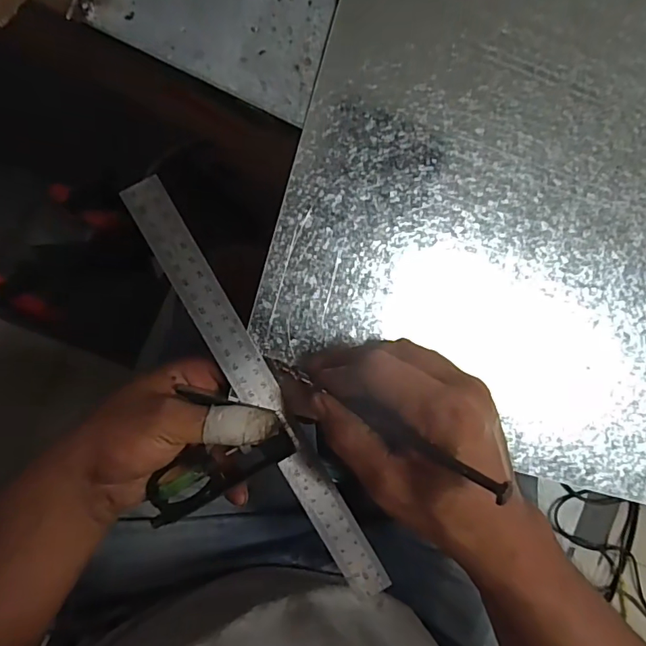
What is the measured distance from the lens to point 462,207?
1.082 ft

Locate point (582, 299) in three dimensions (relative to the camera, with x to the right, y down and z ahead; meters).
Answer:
(0.179, -0.015, 0.340)

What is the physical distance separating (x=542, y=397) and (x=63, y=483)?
30.8 cm

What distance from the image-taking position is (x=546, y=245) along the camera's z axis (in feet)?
1.110

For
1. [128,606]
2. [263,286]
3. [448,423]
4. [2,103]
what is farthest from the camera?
[2,103]

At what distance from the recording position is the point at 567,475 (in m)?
0.342

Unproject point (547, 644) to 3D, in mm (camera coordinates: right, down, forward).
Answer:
(120, 173, 259)

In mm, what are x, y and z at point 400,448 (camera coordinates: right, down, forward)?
(40, 65, 249)

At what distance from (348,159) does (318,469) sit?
0.663 feet

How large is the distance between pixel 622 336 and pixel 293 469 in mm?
247

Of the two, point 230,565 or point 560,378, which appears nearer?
point 560,378

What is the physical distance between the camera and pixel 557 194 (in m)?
0.339

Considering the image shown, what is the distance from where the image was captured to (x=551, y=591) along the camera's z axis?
25.4cm

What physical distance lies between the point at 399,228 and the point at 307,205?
0.061 m

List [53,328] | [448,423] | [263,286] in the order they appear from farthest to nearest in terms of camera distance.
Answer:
[53,328] > [263,286] > [448,423]

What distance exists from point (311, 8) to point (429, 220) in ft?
0.499

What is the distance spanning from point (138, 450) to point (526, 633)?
0.766ft

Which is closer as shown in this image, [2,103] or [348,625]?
[348,625]

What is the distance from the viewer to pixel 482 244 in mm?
331

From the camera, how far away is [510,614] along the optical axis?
259mm

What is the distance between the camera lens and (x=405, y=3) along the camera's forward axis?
1.062 ft

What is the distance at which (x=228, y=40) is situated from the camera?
0.308 meters

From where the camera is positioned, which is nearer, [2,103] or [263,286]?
[263,286]
